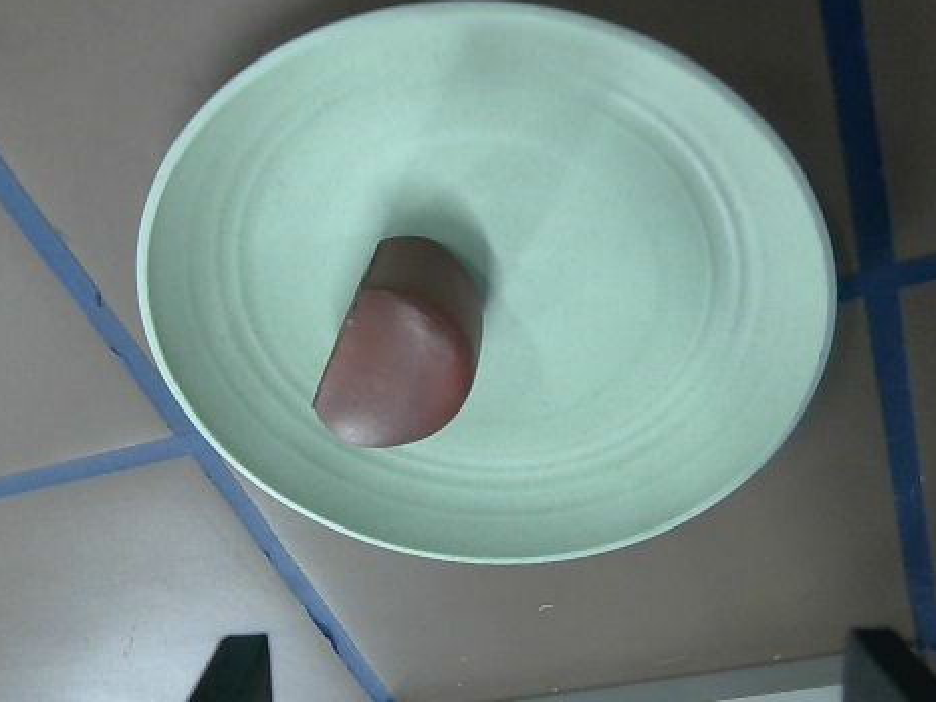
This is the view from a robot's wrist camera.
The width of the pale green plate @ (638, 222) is 0.19m.
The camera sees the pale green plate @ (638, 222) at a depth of 0.27m.
